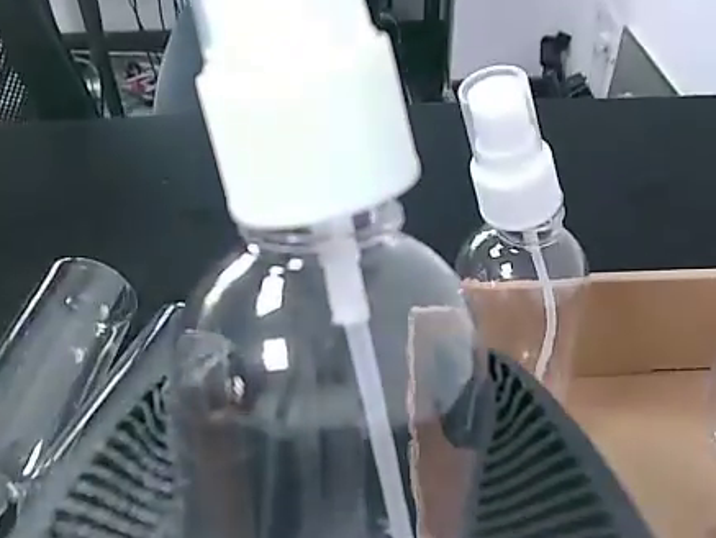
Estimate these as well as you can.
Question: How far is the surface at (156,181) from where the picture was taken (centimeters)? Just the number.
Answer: 38.4

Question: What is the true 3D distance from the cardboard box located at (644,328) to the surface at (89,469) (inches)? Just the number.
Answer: 8.9

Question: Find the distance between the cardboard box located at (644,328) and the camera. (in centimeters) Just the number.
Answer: 27.4

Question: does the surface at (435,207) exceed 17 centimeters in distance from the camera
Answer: yep

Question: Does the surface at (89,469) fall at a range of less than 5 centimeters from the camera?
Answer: nope

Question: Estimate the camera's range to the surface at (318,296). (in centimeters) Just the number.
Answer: 9.4

